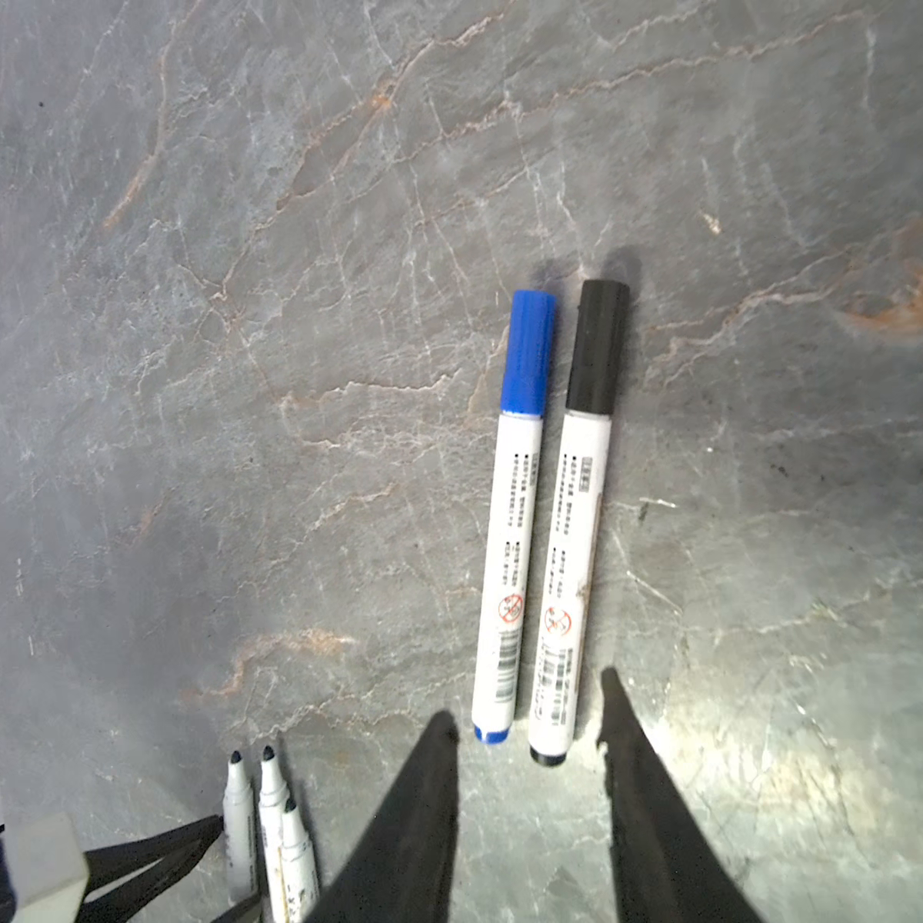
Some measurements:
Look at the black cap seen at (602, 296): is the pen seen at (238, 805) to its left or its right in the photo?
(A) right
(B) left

B

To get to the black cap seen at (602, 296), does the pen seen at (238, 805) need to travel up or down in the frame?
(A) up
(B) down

A

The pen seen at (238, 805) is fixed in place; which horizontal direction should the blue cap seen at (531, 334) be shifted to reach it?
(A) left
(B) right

A

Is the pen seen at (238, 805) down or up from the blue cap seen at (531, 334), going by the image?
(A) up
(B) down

B

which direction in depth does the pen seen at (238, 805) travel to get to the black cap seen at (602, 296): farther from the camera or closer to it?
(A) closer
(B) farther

A

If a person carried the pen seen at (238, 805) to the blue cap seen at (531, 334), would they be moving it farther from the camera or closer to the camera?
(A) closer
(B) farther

A

